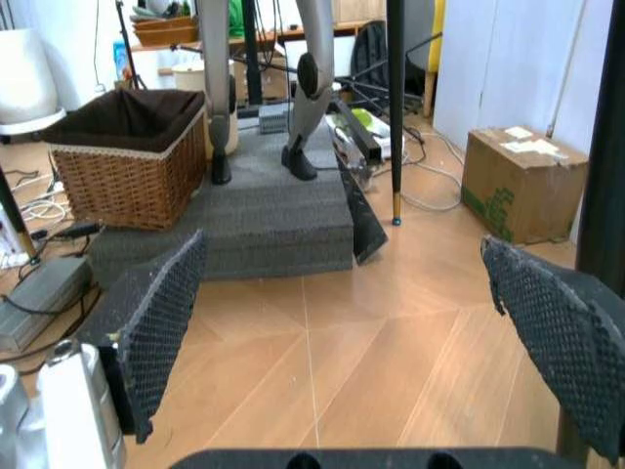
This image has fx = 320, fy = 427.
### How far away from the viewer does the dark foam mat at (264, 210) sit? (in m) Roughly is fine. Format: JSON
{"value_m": 1.0}

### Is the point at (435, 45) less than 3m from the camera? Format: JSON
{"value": true}

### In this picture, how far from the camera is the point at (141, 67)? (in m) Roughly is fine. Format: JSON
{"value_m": 2.1}

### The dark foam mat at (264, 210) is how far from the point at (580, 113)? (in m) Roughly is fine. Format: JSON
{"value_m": 1.0}

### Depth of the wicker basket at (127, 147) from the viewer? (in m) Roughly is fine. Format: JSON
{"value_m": 0.8}

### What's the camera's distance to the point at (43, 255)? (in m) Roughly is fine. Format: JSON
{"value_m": 1.1}

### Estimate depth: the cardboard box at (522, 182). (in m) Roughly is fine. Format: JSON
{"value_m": 0.9}

